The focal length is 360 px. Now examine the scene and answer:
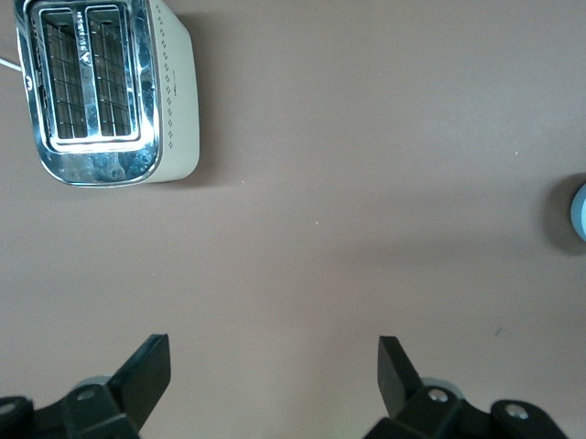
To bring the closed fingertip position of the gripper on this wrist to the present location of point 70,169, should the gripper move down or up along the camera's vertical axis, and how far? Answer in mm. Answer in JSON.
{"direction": "up", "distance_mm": 126}

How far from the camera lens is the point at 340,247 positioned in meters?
0.601

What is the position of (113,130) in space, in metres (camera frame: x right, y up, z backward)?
(-0.225, 0.115, -0.433)

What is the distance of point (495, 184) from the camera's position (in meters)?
0.576

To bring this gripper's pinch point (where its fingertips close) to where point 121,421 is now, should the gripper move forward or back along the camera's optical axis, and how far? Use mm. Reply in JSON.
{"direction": "back", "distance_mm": 75}

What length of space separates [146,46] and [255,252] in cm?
34.1

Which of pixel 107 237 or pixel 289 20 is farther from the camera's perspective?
pixel 107 237

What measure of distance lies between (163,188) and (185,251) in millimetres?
113

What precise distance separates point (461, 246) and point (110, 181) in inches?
21.10

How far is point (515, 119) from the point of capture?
558mm

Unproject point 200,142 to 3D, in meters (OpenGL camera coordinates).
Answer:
(-0.156, 0.133, -0.578)

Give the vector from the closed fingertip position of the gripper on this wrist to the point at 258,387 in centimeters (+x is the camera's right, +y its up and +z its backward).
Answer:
(-5.8, -23.9, -48.4)

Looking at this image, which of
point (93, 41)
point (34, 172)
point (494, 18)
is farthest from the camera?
point (34, 172)

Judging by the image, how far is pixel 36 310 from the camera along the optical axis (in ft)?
2.084

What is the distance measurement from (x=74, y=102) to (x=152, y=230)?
235 mm

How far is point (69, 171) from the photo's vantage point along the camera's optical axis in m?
0.420

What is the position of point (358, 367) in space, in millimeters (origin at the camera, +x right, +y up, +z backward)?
(113, -259, -636)

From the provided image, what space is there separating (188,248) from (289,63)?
346mm

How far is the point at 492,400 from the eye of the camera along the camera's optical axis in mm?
641

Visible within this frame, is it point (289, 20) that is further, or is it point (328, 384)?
point (328, 384)

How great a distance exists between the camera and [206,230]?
60.3cm

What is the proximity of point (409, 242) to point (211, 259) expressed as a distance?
1.112 feet

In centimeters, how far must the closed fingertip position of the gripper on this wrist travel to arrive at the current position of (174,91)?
39.5

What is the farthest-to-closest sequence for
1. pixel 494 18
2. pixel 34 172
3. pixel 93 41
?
pixel 34 172 > pixel 494 18 > pixel 93 41

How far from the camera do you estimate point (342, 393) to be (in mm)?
646

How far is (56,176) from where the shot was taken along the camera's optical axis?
42.1 centimetres
